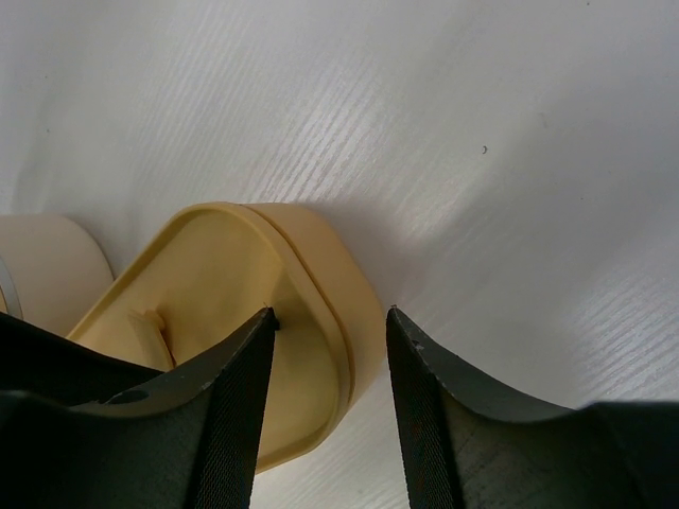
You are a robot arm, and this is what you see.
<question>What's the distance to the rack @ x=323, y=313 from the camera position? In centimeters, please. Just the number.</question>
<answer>no rack in view</answer>
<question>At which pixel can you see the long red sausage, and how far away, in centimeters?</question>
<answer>not in view</answer>
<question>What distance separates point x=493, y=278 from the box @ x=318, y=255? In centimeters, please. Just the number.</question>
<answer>6.9</answer>
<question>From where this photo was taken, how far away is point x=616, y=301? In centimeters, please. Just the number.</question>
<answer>14.3</answer>
